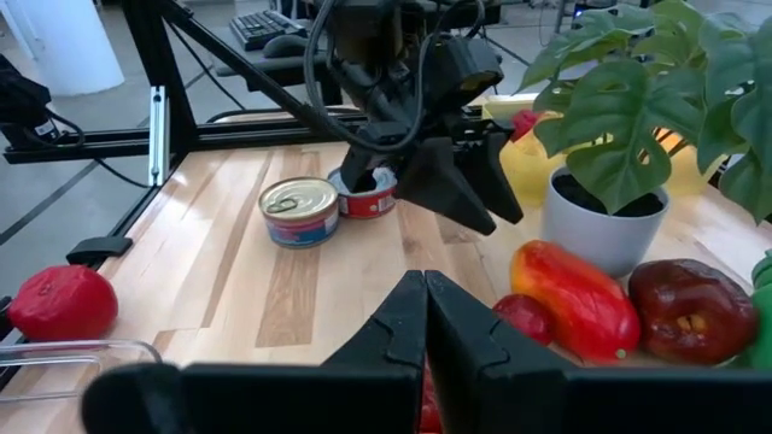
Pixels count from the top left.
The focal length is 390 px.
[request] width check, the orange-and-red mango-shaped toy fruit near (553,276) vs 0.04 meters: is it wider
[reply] yes
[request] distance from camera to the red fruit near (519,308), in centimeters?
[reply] Maybe 29.2 centimeters.
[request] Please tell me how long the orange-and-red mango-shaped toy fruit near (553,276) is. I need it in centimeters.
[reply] close to 11.0 centimeters
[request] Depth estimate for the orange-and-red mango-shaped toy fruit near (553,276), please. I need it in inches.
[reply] It's about 12.1 inches away.
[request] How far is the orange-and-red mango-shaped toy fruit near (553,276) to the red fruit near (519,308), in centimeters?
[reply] About 4.1 centimeters.
